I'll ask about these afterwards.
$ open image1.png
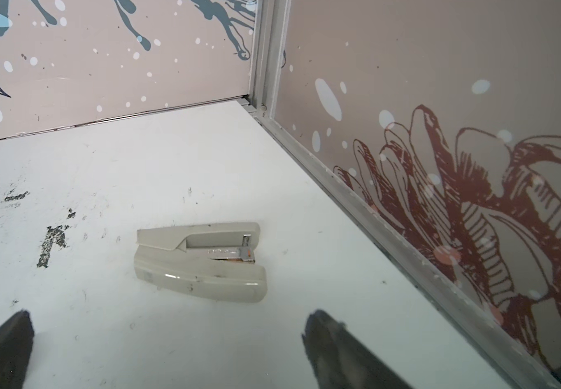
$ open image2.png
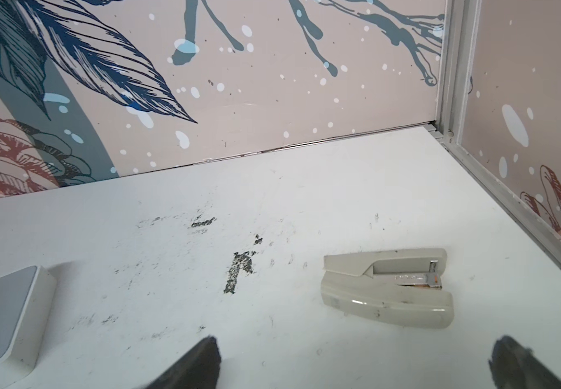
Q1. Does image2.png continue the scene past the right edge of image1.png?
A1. no

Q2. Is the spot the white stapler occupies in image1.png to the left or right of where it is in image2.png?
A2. left

